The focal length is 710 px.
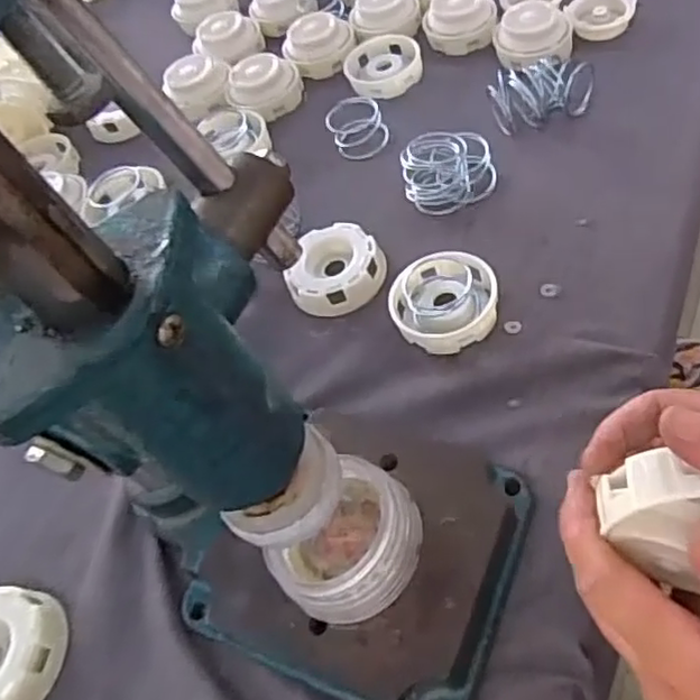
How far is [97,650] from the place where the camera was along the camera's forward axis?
414 mm

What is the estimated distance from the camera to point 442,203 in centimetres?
49.4

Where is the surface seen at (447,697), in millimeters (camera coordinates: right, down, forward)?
(45, 149, 336)

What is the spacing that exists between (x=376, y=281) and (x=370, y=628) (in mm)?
215

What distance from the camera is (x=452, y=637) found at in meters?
0.33

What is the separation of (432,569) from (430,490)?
3.5 centimetres

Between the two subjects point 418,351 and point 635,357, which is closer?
point 635,357

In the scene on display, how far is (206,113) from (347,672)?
47.1 cm

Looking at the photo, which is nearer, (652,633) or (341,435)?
(652,633)

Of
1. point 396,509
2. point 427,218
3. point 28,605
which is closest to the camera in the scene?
point 396,509

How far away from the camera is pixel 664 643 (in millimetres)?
244

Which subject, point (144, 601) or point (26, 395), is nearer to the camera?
point (26, 395)

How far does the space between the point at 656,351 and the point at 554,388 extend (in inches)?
2.45

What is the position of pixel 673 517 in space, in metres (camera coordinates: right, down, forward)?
(0.112, 0.058, 0.242)

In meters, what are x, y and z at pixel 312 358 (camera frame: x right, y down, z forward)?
(-0.021, 0.003, 0.463)

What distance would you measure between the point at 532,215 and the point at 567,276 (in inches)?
2.31

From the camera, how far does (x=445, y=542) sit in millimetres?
344

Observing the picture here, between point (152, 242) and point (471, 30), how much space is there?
47.7 centimetres

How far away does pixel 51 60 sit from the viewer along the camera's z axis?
16.2cm

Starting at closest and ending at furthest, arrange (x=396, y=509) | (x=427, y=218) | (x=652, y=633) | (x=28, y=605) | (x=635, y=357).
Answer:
(x=652, y=633) → (x=396, y=509) → (x=635, y=357) → (x=28, y=605) → (x=427, y=218)

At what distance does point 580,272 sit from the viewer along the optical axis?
17.13 inches

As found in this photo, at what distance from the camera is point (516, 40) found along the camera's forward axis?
534 mm

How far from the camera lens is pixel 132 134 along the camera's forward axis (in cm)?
65.8
